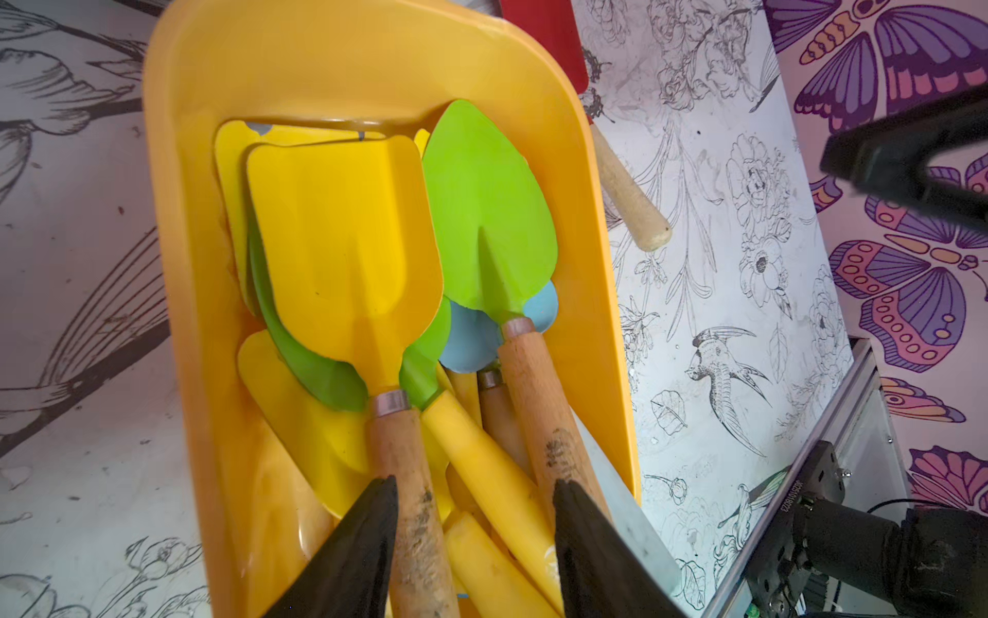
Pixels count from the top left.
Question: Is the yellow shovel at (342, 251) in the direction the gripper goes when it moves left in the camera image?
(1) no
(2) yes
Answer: (2) yes

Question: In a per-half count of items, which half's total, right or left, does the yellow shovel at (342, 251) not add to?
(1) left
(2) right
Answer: (2) right

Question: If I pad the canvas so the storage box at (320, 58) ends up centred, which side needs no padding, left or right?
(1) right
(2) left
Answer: (1) right

